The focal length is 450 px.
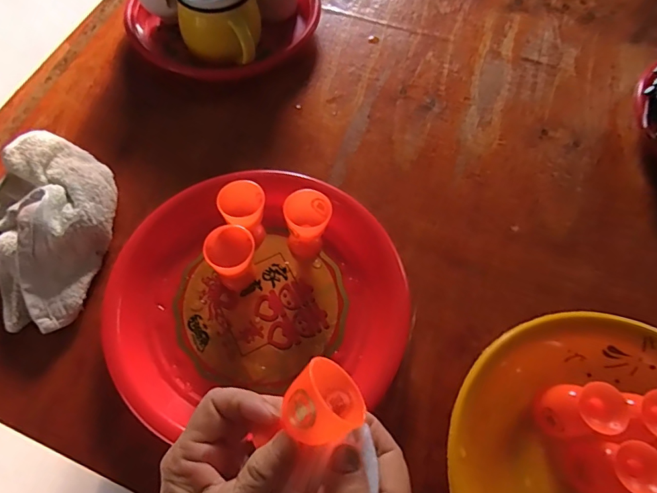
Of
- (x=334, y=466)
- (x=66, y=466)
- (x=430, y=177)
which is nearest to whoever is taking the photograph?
(x=334, y=466)

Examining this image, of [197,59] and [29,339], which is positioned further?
[197,59]

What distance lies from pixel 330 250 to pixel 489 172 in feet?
0.635

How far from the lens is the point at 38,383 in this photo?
1.202 ft

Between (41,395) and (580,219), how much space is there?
528 millimetres

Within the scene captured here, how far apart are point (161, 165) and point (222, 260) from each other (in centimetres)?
15.2

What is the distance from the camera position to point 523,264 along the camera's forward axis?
44.1 cm

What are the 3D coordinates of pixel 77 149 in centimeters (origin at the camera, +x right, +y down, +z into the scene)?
(-26.9, -10.4, 46.2)

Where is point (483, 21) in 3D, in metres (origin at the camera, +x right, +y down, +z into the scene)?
(0.200, -0.292, 0.598)

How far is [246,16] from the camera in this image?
19.75 inches

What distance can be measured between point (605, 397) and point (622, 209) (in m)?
0.227

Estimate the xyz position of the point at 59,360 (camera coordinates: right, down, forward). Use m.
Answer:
(-0.234, 0.099, 0.375)

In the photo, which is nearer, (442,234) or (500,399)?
(500,399)

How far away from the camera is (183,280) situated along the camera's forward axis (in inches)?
16.29

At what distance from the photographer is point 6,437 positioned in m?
0.814

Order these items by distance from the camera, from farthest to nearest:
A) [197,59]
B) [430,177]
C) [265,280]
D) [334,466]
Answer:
1. [197,59]
2. [430,177]
3. [265,280]
4. [334,466]

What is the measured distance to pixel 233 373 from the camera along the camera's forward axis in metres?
0.379

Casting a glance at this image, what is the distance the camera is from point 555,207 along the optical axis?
18.59 inches

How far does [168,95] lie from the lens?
0.513 m

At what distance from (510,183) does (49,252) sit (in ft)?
1.497

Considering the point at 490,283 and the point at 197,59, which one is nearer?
the point at 490,283

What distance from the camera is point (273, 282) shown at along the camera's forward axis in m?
0.415

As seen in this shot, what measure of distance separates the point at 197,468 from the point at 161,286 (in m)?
0.199
